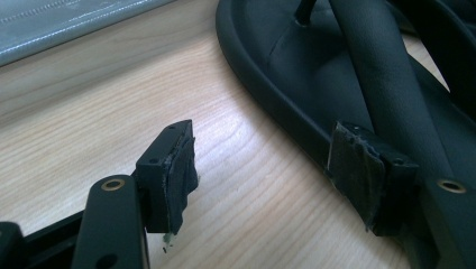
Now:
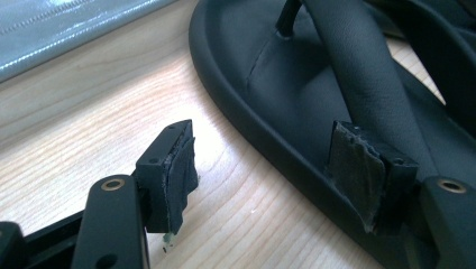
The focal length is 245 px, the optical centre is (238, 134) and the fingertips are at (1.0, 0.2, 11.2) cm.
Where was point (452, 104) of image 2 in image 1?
[459, 95]
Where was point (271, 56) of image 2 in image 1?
[289, 40]
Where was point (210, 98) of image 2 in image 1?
[233, 73]
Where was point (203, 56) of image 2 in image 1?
[229, 35]
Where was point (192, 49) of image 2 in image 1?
[218, 30]
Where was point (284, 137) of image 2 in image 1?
[300, 108]
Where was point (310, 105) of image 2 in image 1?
[325, 85]
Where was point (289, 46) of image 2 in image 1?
[306, 33]
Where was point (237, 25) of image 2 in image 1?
[260, 12]
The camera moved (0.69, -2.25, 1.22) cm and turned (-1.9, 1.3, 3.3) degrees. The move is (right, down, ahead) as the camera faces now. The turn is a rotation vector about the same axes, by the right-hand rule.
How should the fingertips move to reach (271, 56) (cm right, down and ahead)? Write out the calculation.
In image 1: (289, 40)
Lens distortion: small
Corrected for the turn = (289, 40) rotated by (1.9, -1.3, -3.3) degrees = (278, 28)
Shift in y = 28 − 56 = -28 px
Pixels from centre = 28 − 134 = -106 px
Depth = (focal length × move down − pixels from centre × move ahead) / shift = (245 × (-2.25) − (-106) × 1.22) / (-28) = (-551.25 − (-129.32)) / (-28) = -421.93 / (-28) = 15.1 cm
Right of the camera = (x − centre x) × depth / focal length = (271 − 238) × 15.1 / 245 = 2.0 cm
Down from the camera = (y − centre y) × depth / focal length = (56 − 134) × 15.1 / 245 = -4.8 cm
Offset = (right, down, depth) − fingertips = (2.0, -4.8, 15.1) − (1.0, 0.2, 11.2) = (1.0, -5.0, 3.9) cm
If I closed now, would that point be between the fingertips? no
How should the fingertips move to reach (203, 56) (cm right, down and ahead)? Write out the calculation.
In image 1: (229, 35)
Lens distortion: small
Corrected for the turn = (229, 35) rotated by (1.9, -1.3, -3.3) degrees = (217, 26)
Shift in y = 26 − 56 = -30 px
Pixels from centre = 26 − 134 = -108 px
Depth = (focal length × move down − pixels from centre × move ahead) / shift = (245 × (-2.25) − (-108) × 1.22) / (-30) = (-551.25 − (-131.76)) / (-30) = -419.49 / (-30) = 14.0 cm
Right of the camera = (x − centre x) × depth / focal length = (203 − 238) × 14.0 / 245 = -2.0 cm
Down from the camera = (y − centre y) × depth / focal length = (56 − 134) × 14.0 / 245 = -4.5 cm
Offset = (right, down, depth) − fingertips = (-2.0, -4.5, 14.0) − (1.0, 0.2, 11.2) = (-3.0, -4.7, 2.8) cm
If I closed now, would that point be between the fingertips? no
